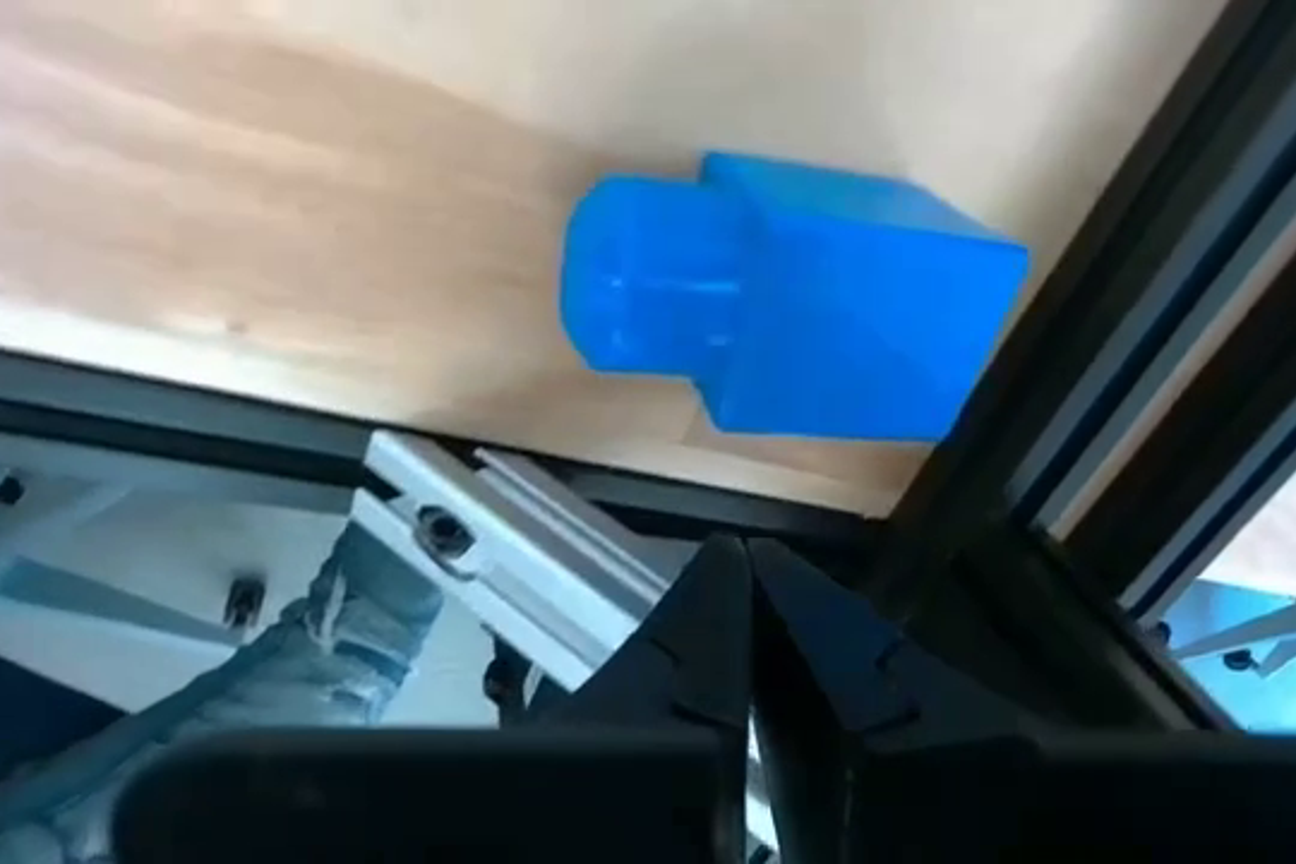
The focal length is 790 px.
Prompt: Do you know how wide the studded blue brick is?
A) 2 cm
B) 4 cm
C) 1 cm
D) 3 cm
Response: B) 4 cm

Prompt: Can u tell how long the studded blue brick is
A) 2 cm
B) 6 cm
C) 4 cm
D) 3 cm
Response: B) 6 cm

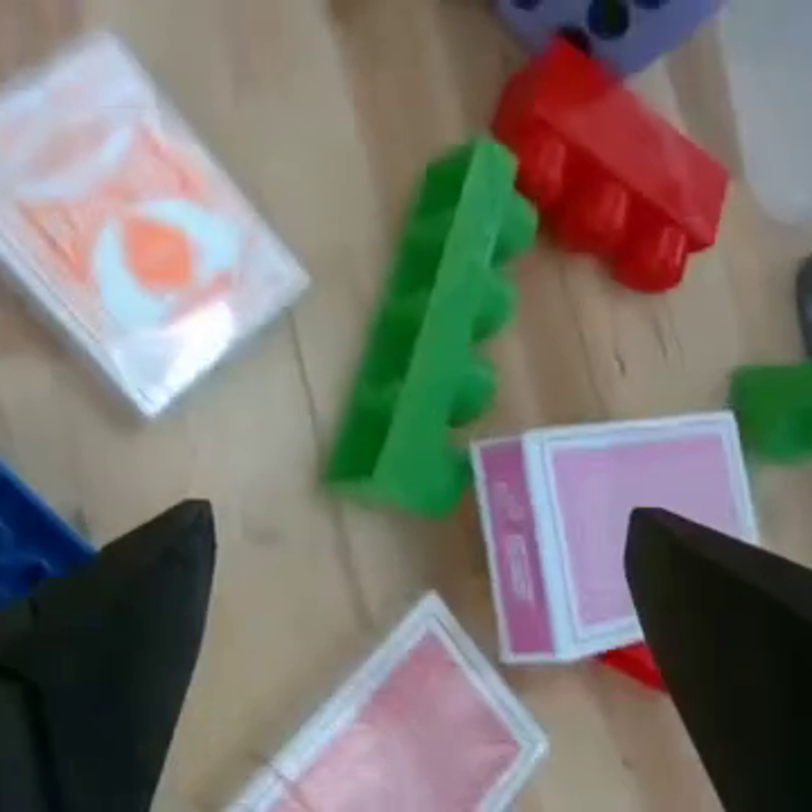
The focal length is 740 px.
Prompt: Do you know how wide the deck is?
A) 13 cm
B) 9 cm
Response: B) 9 cm

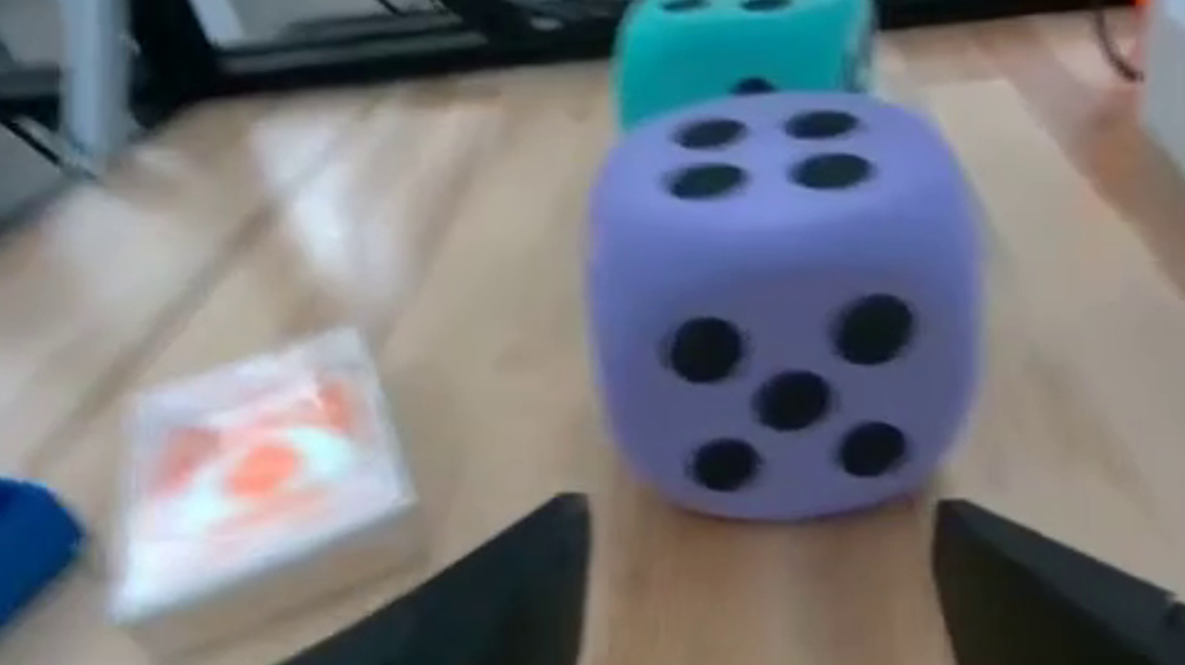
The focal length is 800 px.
Prompt: Do you know how wide the purple die is?
A) 4 cm
B) 8 cm
Response: B) 8 cm

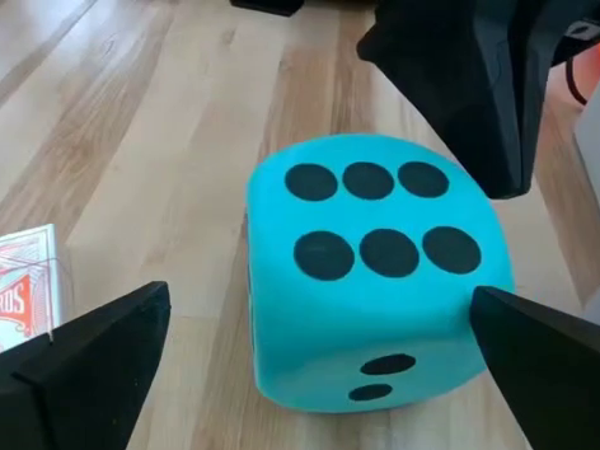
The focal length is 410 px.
Prompt: Do you know how wide the die is?
A) 30 cm
B) 7 cm
C) 15 cm
Response: B) 7 cm

